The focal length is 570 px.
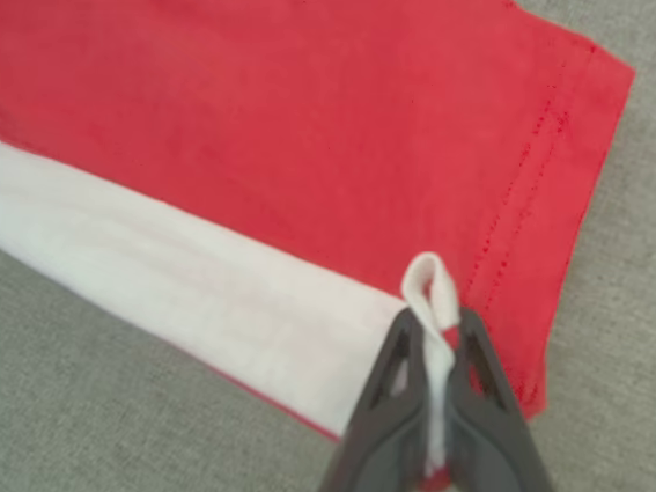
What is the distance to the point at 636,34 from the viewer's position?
0.550 ft

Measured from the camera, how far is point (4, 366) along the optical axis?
0.618 ft

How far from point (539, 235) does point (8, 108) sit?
174 millimetres

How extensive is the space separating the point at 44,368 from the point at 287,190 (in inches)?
3.55

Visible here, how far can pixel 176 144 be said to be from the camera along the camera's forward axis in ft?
0.61

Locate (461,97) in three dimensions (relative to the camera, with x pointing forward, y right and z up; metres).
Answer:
(0.164, 0.038, 0.043)

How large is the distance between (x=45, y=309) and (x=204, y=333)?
56 millimetres

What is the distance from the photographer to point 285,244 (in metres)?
0.17

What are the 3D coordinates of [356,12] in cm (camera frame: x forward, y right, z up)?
(18.7, 1.0, 7.4)

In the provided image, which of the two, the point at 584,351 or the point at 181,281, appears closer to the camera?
the point at 584,351

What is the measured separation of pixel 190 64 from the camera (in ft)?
0.64

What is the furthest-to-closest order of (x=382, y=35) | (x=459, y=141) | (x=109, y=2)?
(x=109, y=2) → (x=382, y=35) → (x=459, y=141)

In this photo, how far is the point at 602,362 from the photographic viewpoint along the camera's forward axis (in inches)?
5.34

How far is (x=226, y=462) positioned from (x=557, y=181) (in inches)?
4.65

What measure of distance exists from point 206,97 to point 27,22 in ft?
0.26

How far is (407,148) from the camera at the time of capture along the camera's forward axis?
164 millimetres

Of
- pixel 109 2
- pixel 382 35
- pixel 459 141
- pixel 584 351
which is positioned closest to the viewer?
pixel 584 351

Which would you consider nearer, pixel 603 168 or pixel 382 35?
pixel 603 168

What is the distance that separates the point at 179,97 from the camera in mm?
192

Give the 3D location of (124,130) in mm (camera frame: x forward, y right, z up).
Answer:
(193, -61, 35)

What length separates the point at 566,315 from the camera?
0.466 ft

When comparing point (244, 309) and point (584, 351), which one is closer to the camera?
point (584, 351)

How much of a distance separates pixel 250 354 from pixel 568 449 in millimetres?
88
